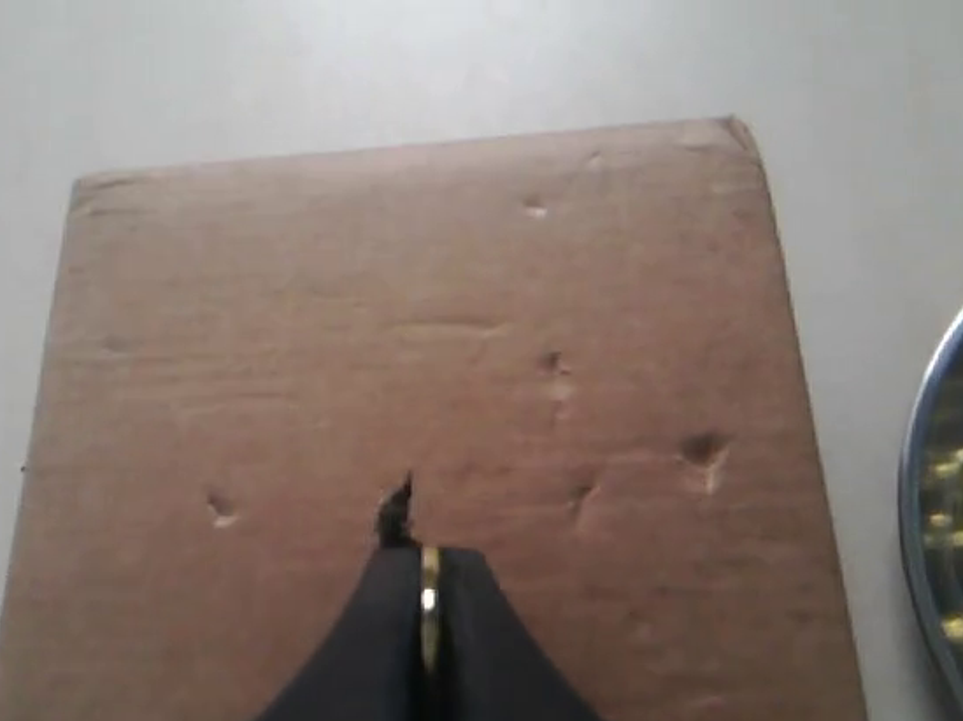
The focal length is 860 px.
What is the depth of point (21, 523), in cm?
14.9
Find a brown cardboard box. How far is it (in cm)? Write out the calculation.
Position in the image: (397, 316)
Edges: (27, 481), (821, 481)
Apparent span = 821 − 27 = 794 px
True span ≈ 13.0 cm
Distance = focal length × true span / apparent span = 860 × 13.0 / 794 = 14.1 cm
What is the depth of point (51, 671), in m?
0.14
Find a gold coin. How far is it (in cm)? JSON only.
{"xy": [427, 595], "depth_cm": 10.1}
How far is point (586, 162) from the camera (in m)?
0.16
